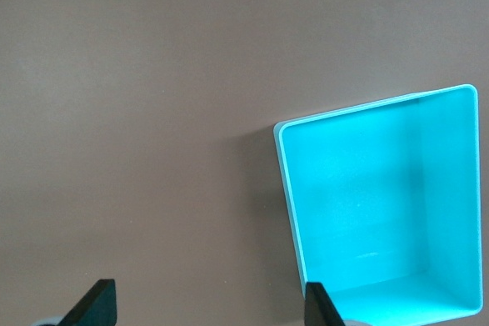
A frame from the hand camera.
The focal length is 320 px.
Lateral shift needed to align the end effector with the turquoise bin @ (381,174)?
For the fingers to line up with the turquoise bin, the hand should shift 24.4 cm to the right.
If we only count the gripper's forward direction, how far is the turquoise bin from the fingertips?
Looking down the gripper's axis, the fingertips are behind the turquoise bin by 34.2 cm.
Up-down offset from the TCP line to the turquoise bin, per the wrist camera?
In the gripper's frame, the turquoise bin's up/down displacement from the approach line is 1.5 cm up.
